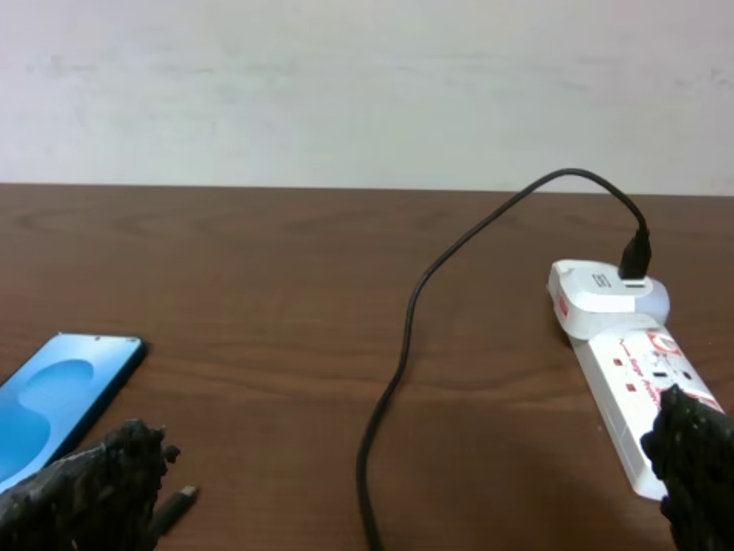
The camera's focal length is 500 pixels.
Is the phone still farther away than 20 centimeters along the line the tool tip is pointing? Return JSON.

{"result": false}

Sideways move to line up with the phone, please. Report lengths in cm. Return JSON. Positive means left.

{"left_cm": 21.6}

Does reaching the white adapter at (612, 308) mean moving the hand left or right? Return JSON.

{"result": "right"}

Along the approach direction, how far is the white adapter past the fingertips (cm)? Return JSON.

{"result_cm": 22.4}

